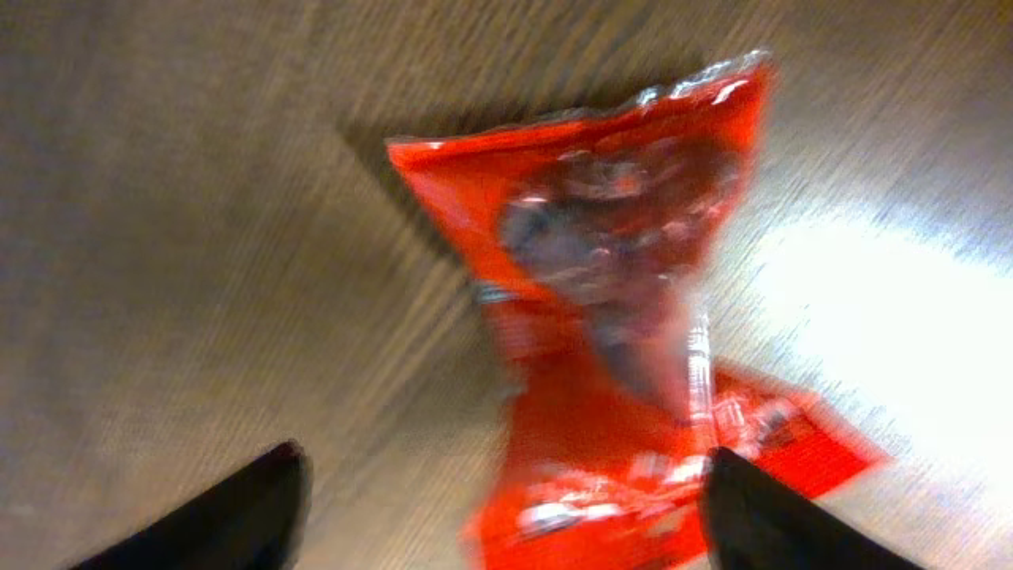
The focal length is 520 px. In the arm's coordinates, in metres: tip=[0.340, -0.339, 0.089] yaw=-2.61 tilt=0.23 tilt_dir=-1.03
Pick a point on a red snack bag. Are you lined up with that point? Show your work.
Red snack bag: pixel (581, 200)
Spot straight below the gripper: (503, 336)
Offset right in the picture ~ 0.023 m
Offset up in the picture ~ 0.047 m
Picture right, in the arm's axes = (cos(yaw), sin(yaw)) = (cos(-2.61), sin(-2.61)) = (-0.862, -0.507)
Picture up, in the arm's axes = (-sin(yaw), cos(yaw)) = (0.507, -0.862)
Move = offset right * picture right + offset up * picture up = 0.023 * (-0.862, -0.507) + 0.047 * (0.507, -0.862) = (0.004, -0.052) m
New position = tip + move = (0.340, -0.339) + (0.004, -0.052) = (0.344, -0.391) m
Length of the move = sqrt(0.004**2 + (-0.052)**2) = 0.052 m
Lined up (within 0.02 m)? 0.052 >= 0.02, so no
